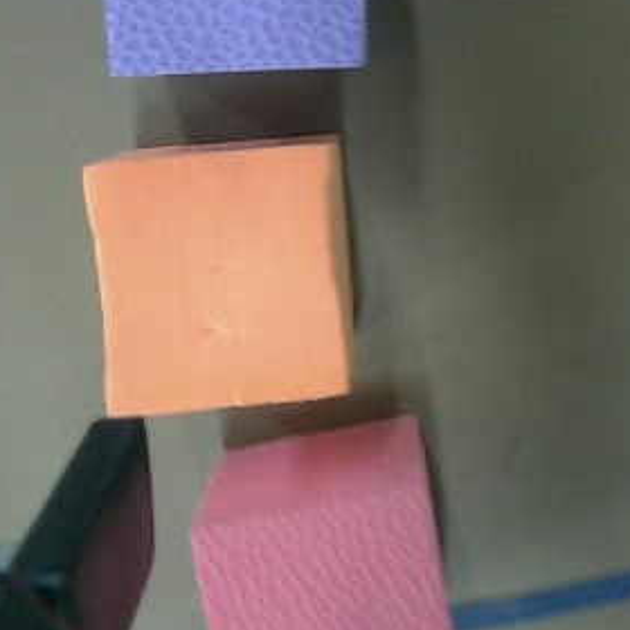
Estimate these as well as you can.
(1) i wonder if the orange block seen at 223,273 is wider than 4 centimetres
Yes or no?
Solution: Yes.
(2) distance from camera to the orange block seen at 223,273? Tell me briefly.
Solution: Approximately 24.7 centimetres.
